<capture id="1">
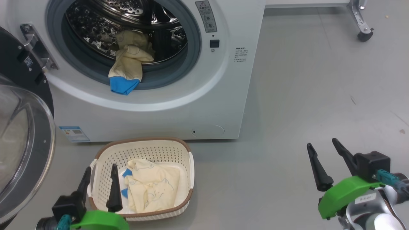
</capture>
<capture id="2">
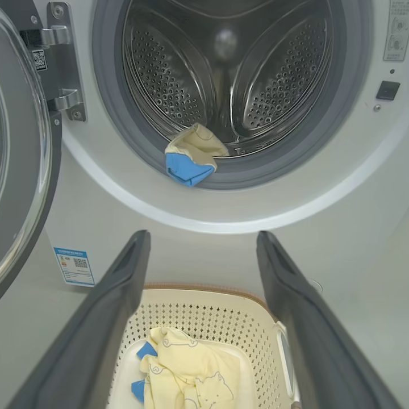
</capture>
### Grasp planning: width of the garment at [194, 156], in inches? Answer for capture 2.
3.2 inches.

